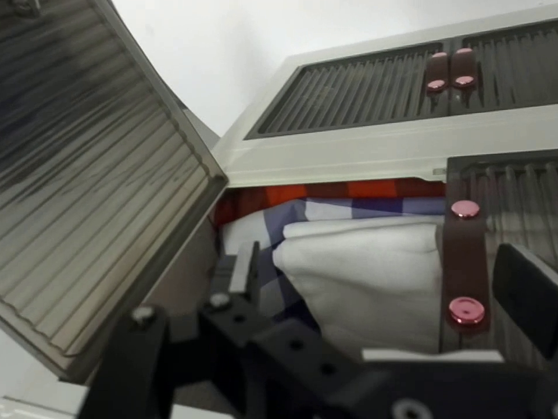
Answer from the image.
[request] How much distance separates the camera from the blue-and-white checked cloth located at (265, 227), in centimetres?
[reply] I'd estimate 39.9 centimetres.
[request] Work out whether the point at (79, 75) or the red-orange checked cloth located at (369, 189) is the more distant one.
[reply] The red-orange checked cloth located at (369, 189), it's more distant.
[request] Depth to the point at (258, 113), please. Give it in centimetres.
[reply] I'd estimate 50.1 centimetres.
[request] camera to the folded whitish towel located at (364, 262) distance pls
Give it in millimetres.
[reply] Somewhere near 349 millimetres.
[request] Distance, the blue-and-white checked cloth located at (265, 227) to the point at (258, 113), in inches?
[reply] Around 6.5 inches, point to point.
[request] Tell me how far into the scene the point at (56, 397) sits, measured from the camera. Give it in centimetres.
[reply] Approximately 23.2 centimetres.
